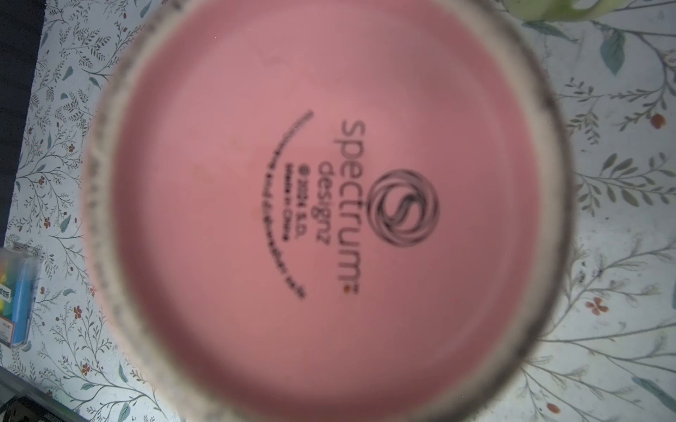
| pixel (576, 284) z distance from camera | 7 inches |
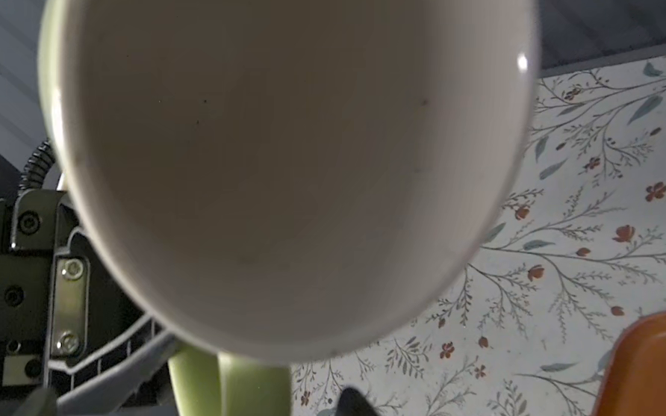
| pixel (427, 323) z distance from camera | 23 inches |
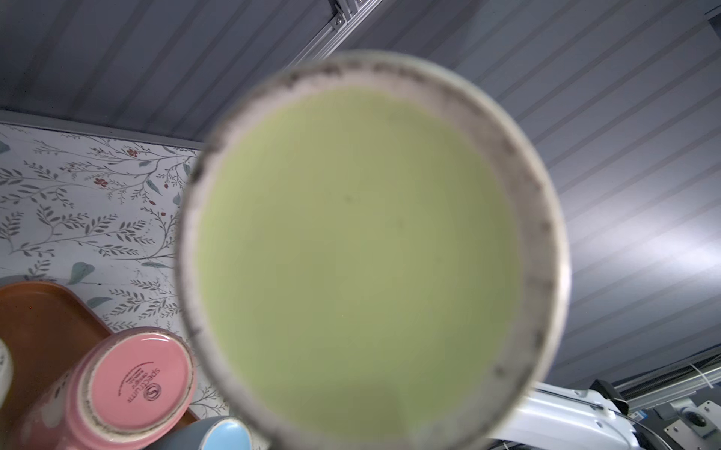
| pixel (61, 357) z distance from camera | 10 inches |
